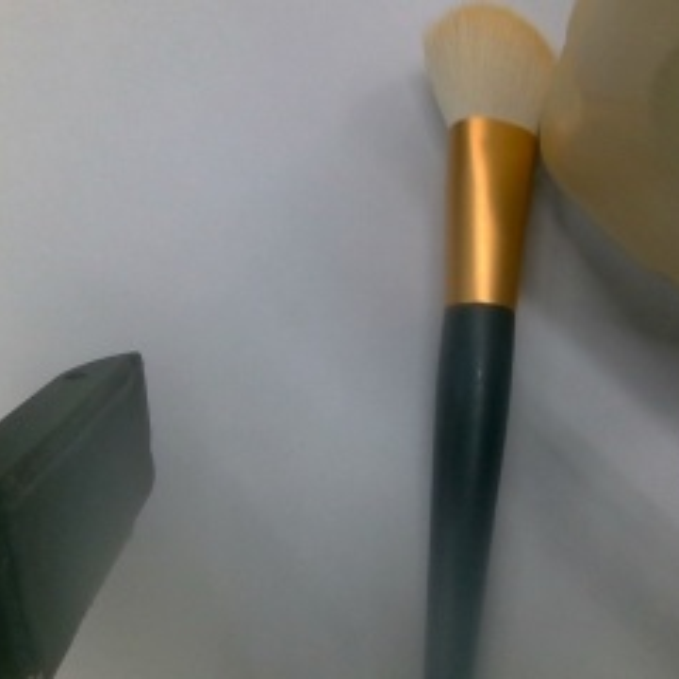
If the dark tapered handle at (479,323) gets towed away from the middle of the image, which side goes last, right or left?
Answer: left
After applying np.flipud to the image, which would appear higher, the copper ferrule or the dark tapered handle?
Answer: the dark tapered handle
